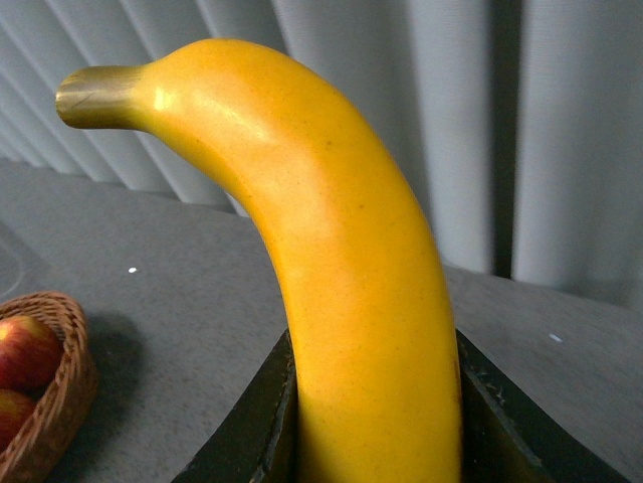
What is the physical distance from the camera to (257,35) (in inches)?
13.17

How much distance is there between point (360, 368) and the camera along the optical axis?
0.228ft

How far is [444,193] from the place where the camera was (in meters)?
0.35

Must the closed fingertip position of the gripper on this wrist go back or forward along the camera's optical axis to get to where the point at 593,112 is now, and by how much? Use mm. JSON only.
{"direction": "forward", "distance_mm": 132}

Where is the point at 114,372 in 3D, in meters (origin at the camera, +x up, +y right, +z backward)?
(-0.130, -0.213, -0.407)

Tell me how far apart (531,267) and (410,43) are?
0.21 metres

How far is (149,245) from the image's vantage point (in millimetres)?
561

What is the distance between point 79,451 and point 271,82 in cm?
40.1

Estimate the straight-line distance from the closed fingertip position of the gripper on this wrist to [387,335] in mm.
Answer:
31

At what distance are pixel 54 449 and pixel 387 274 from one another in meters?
0.39

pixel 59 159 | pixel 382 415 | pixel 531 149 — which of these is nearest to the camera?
pixel 382 415

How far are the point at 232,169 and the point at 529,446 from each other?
73 millimetres

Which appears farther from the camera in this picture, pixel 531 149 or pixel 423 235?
pixel 531 149

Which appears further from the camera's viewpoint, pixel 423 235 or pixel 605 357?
pixel 605 357

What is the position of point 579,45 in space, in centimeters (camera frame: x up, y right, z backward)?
(10.5, 13.5, -20.8)

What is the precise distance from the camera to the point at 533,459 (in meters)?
0.06

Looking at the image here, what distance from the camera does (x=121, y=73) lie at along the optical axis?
99 millimetres

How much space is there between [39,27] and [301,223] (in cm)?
58.7

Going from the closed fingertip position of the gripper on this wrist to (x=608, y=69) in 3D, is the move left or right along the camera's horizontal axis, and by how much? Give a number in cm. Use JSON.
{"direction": "right", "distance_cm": 14.7}

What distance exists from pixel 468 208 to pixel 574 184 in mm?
83

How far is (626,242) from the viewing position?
308mm

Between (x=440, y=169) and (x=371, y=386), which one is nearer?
(x=371, y=386)

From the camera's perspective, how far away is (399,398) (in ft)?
0.23

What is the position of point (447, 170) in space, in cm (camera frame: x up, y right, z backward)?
(6.2, 10.3, -32.7)

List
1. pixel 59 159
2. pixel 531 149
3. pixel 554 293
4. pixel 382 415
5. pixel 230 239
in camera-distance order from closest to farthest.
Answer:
pixel 382 415
pixel 531 149
pixel 554 293
pixel 230 239
pixel 59 159

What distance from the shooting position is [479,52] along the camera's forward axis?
24.0 cm

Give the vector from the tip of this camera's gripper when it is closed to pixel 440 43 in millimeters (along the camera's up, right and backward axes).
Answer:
(151, 67, -152)
